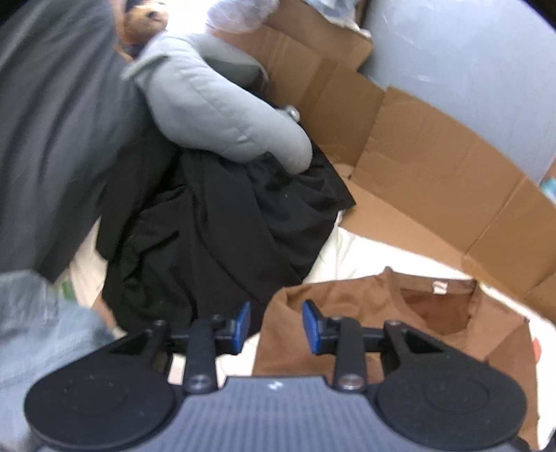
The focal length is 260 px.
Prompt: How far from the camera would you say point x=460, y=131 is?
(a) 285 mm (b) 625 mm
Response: a

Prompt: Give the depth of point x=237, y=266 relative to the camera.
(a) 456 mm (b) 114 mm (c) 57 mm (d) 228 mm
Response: d

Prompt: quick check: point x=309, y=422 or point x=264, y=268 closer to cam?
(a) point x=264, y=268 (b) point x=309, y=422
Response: b

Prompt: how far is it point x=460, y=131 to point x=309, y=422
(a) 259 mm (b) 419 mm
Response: b

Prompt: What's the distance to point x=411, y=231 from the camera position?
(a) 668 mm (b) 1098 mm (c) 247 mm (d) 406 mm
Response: d

